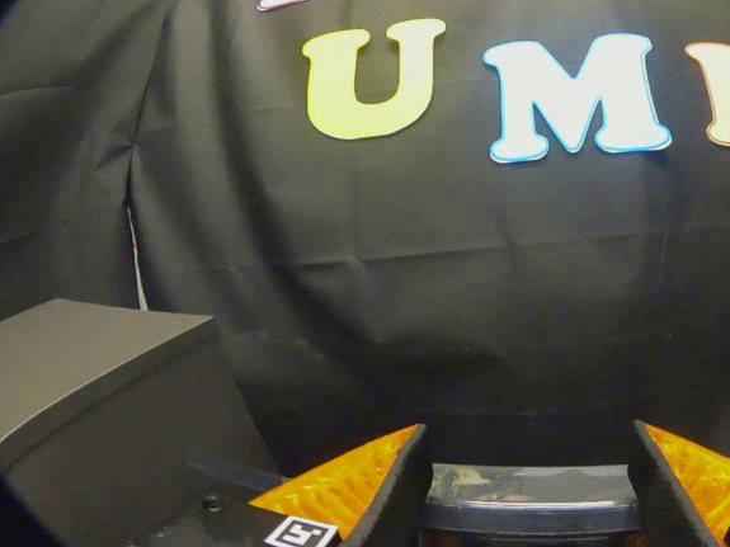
From where the picture was taken, the spot at pixel (485, 26) is about 0.740 m away.
Between the spot at pixel (592, 165) and the spot at pixel (579, 355), the distance is 0.442 m.
Comparing the spot at pixel (623, 298) with the spot at pixel (326, 281), the object at greater depth is the spot at pixel (326, 281).
The depth of the spot at pixel (592, 165) is 0.680 m.
